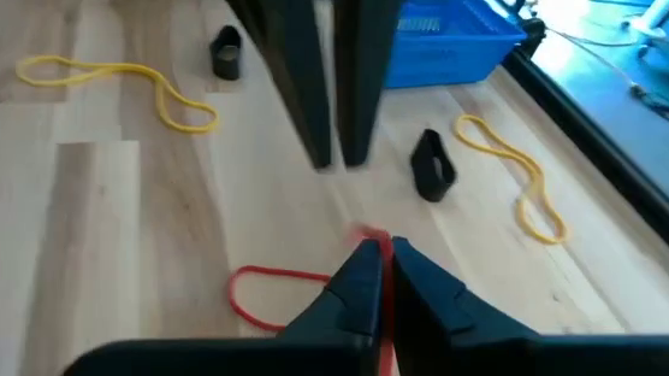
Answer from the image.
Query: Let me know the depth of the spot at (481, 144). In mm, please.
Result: Approximately 325 mm.
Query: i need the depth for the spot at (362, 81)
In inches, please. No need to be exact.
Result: Approximately 4 in.
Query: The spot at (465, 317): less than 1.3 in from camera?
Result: No.
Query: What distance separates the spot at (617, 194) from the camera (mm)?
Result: Approximately 316 mm.
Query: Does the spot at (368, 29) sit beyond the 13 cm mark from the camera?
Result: No.
